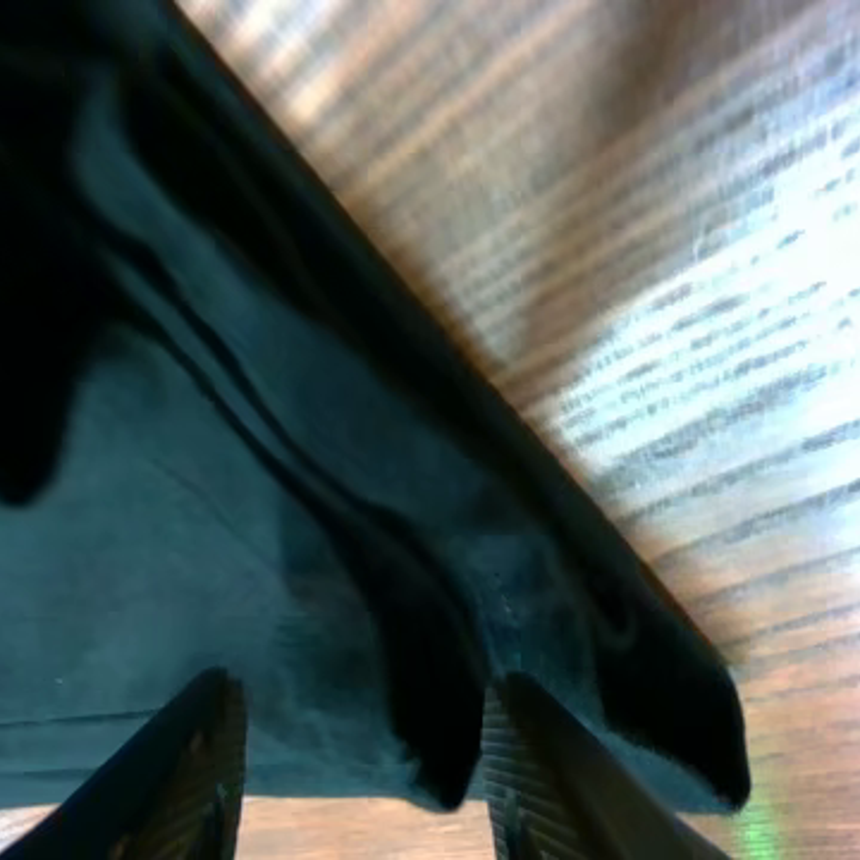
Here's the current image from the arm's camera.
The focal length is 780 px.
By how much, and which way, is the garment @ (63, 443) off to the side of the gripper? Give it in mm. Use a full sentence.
The arm's lateral step to align the jaws with the garment @ (63, 443) is 47 millimeters left.

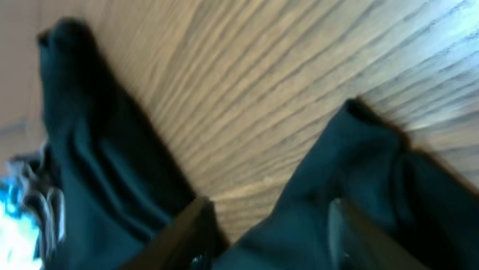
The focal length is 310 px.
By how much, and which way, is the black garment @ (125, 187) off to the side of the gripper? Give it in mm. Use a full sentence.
The arm's lateral step to align the jaws with the black garment @ (125, 187) is 129 millimeters left.

